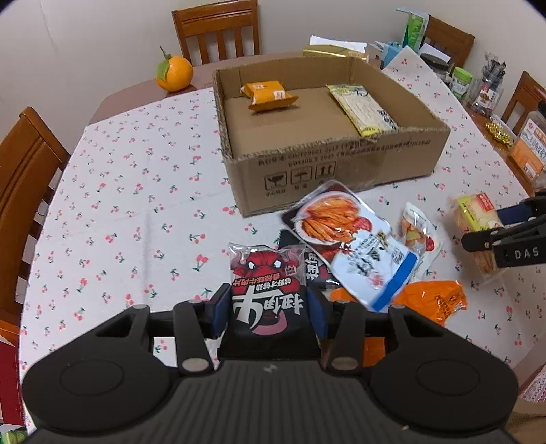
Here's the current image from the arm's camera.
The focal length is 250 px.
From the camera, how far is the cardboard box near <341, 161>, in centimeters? 22.3 centimeters
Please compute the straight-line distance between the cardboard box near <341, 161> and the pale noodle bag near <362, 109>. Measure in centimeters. 15.2 centimeters
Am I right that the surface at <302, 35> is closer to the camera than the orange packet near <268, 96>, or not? no
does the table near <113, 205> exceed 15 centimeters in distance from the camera yes
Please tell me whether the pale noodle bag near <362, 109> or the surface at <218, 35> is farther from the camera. the surface at <218, 35>
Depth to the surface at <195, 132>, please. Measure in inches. 13.9 inches
